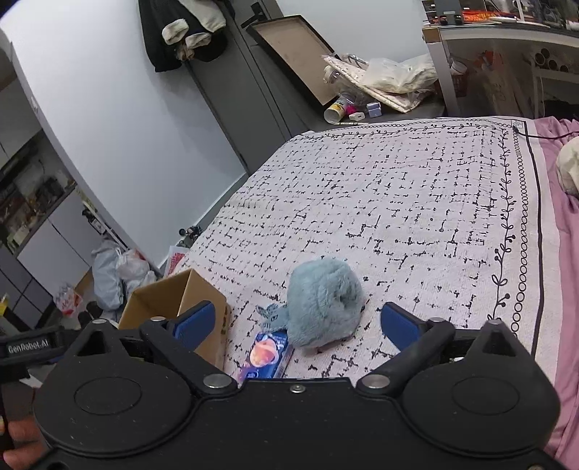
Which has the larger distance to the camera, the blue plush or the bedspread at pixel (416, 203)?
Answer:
The bedspread.
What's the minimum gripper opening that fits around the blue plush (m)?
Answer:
0.087 metres.
